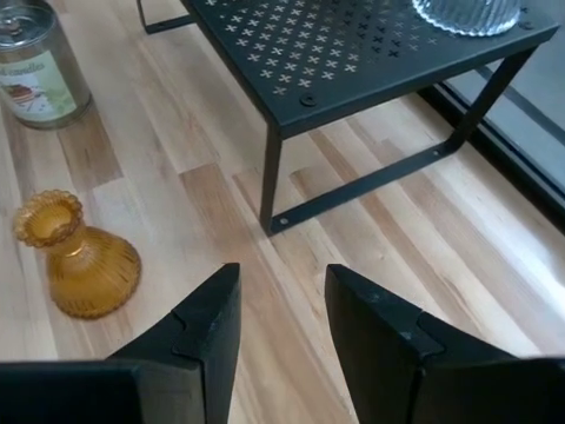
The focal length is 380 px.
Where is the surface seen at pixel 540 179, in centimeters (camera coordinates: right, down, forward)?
(22.4, -2.8, 34.9)

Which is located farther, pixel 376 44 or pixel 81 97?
pixel 81 97

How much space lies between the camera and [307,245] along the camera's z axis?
31.4cm

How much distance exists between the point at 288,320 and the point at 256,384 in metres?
0.049

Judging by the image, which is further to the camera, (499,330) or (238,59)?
(499,330)

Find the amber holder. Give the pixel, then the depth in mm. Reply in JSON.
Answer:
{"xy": [81, 265], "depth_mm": 235}

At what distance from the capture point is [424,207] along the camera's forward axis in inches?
13.54

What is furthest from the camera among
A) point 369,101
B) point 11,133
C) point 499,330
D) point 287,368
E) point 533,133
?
point 533,133

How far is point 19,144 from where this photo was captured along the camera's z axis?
1.118 feet

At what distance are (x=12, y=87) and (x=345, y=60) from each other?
28.1 cm

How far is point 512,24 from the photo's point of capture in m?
0.261

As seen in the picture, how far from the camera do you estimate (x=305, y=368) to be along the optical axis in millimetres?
264

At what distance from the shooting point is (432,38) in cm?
24.9

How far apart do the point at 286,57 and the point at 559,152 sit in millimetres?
1663

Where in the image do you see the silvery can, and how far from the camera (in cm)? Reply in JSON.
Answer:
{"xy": [22, 65], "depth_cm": 29.4}

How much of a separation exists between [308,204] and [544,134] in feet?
5.264

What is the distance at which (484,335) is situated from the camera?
0.288 metres

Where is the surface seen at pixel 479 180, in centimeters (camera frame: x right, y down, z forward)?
(18.0, -2.9, 36.5)

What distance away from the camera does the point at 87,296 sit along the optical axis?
245 mm
